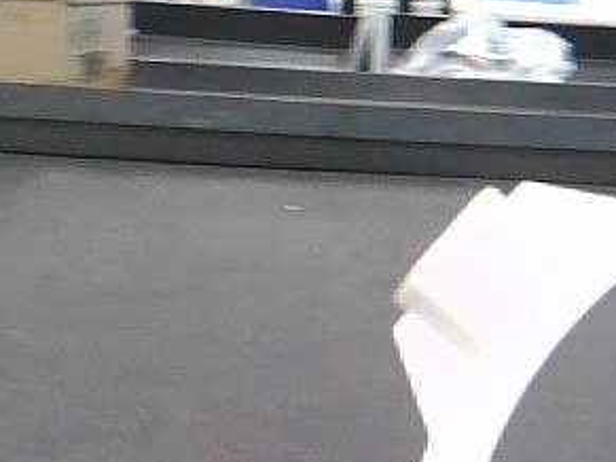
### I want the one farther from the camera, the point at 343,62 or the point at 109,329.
the point at 343,62

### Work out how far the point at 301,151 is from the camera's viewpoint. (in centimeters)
approx. 114.8 cm

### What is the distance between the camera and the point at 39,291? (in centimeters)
approx. 87.6 cm

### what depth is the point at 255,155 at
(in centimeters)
approx. 115.7 cm

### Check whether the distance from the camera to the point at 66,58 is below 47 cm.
no

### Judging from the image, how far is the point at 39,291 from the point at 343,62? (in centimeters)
approx. 115.4 cm

